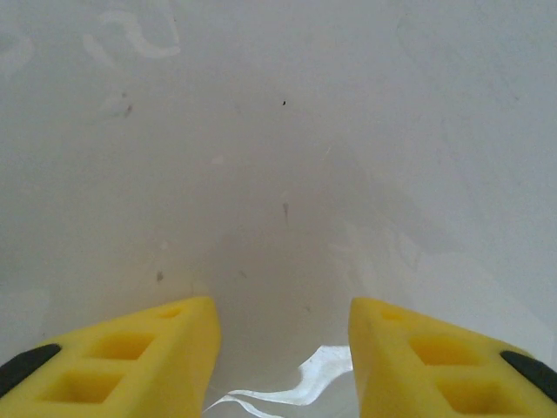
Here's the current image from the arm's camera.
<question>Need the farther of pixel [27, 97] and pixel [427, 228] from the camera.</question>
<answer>Pixel [427, 228].</answer>
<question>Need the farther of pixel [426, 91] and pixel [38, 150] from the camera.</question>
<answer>Pixel [426, 91].</answer>
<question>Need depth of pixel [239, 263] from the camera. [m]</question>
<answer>0.089 metres.</answer>
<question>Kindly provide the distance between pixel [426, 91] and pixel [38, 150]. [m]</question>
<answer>0.105 metres.</answer>
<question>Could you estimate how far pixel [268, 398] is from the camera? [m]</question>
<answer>0.092 metres.</answer>
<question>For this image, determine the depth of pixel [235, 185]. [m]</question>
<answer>0.088 metres.</answer>
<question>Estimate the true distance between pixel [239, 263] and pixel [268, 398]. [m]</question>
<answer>0.038 metres.</answer>
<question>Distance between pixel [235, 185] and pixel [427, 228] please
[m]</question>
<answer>0.064 metres.</answer>
